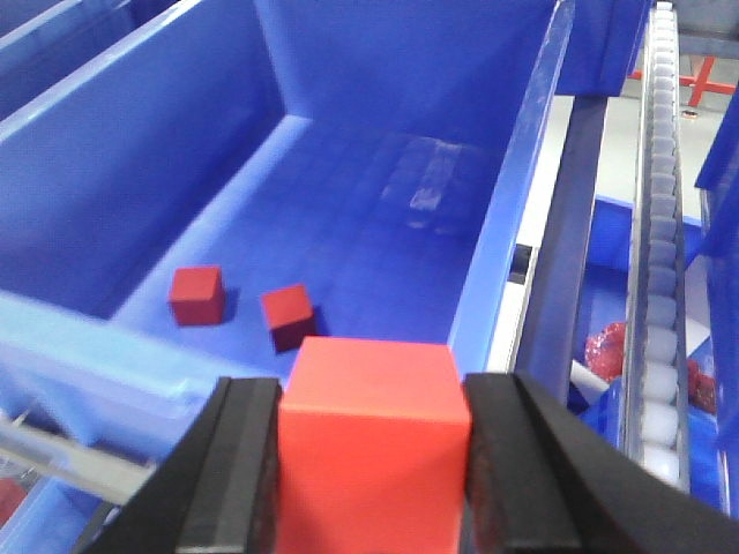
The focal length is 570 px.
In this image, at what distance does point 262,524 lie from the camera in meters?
0.080

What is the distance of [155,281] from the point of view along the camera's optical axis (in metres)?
0.510

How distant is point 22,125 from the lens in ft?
1.264

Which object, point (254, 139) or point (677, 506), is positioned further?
point (254, 139)

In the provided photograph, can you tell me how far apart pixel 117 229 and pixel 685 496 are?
49.5cm

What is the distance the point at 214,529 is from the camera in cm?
7.0

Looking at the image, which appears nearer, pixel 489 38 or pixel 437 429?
pixel 437 429

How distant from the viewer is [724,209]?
472 millimetres

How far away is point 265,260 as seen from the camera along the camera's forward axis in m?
0.528

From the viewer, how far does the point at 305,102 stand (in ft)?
2.234

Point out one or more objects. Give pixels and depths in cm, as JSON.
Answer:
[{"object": "white roller track", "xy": [661, 231], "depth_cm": 56.7}, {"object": "deep dark-blue plastic crate", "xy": [514, 219], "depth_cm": 30.5}, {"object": "small plain red cube", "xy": [377, 398], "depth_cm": 9.9}]

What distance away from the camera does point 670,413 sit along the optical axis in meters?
0.425

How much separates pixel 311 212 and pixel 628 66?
0.399 metres

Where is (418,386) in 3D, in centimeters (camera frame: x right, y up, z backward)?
(0.9, -2.4, -10.5)

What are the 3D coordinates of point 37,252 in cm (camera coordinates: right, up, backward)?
(-24.1, 0.4, -42.0)

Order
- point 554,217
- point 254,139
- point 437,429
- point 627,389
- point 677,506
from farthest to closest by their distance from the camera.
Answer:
point 254,139, point 554,217, point 627,389, point 437,429, point 677,506

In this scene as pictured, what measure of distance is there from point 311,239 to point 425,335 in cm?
15.5

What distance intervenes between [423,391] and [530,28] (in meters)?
0.518
